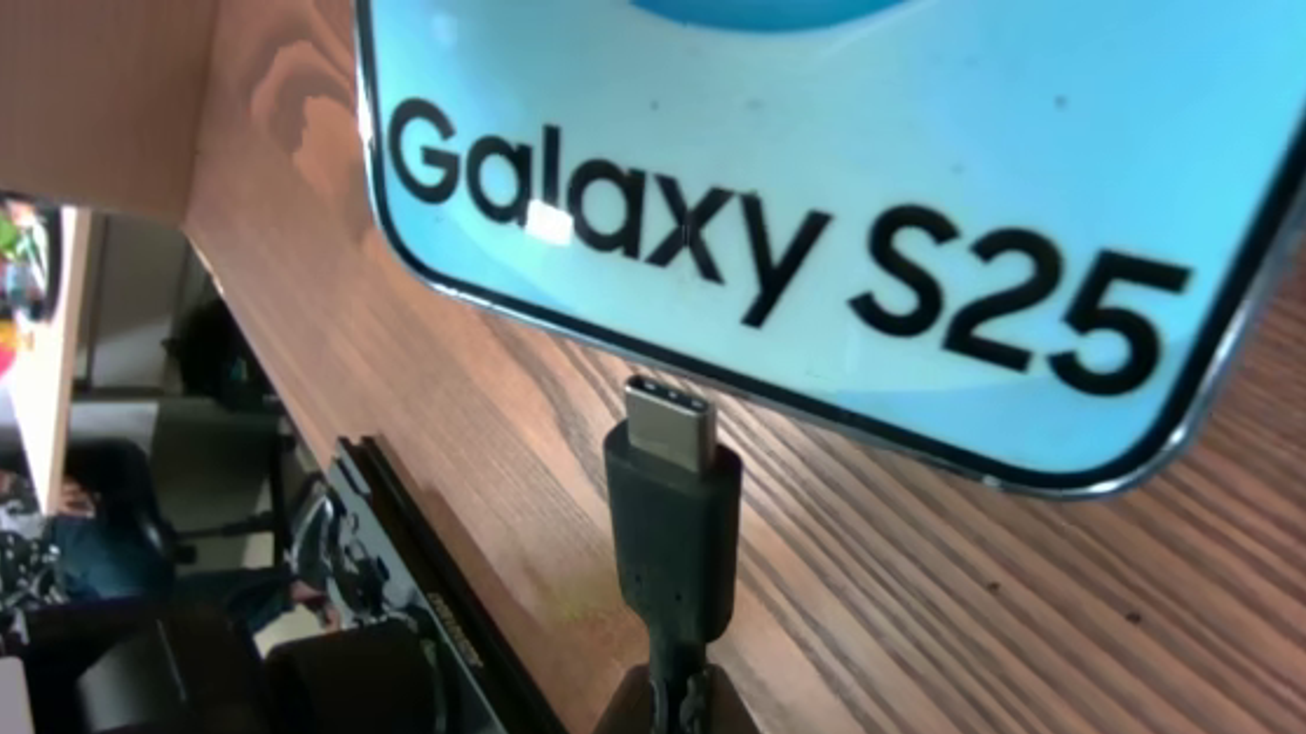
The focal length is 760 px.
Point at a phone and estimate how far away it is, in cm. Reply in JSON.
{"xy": [924, 214], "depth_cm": 4.7}
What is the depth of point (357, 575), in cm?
36.3
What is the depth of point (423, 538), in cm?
37.3
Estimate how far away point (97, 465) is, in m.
1.971
